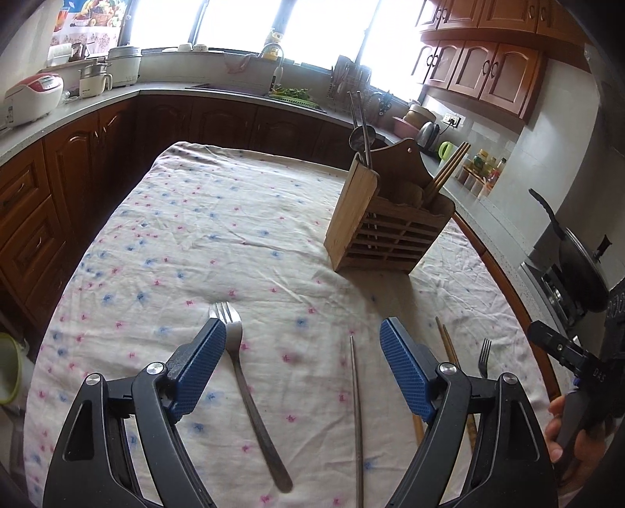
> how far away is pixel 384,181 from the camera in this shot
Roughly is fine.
about 29 cm
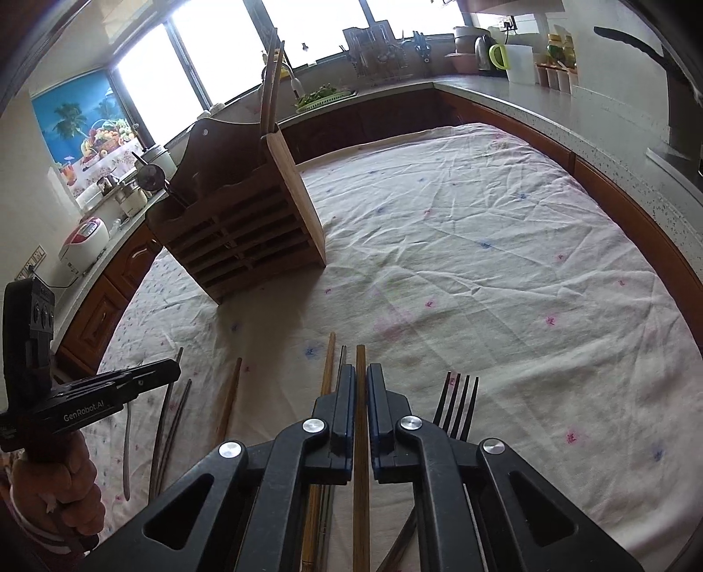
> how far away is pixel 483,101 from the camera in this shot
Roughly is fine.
about 48 cm
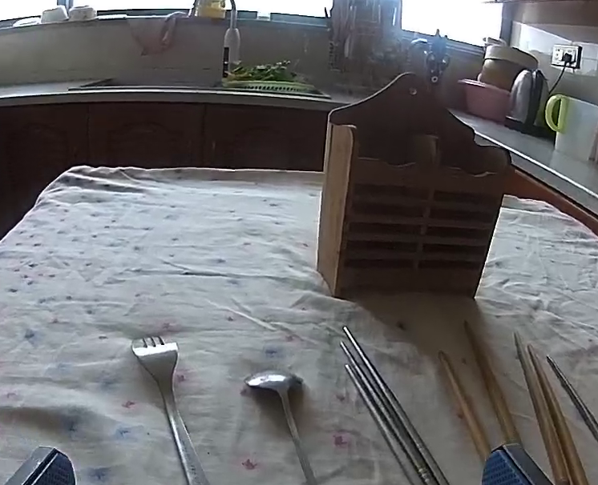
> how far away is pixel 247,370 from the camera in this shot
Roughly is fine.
about 30 cm
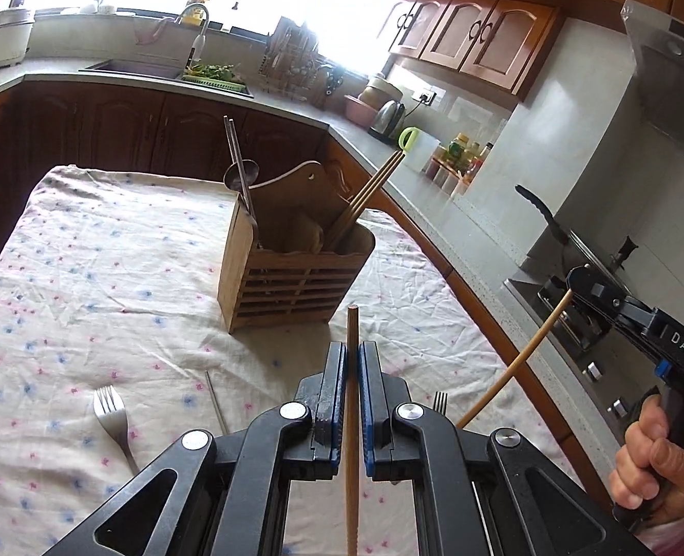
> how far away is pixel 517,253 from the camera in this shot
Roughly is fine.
about 86 cm
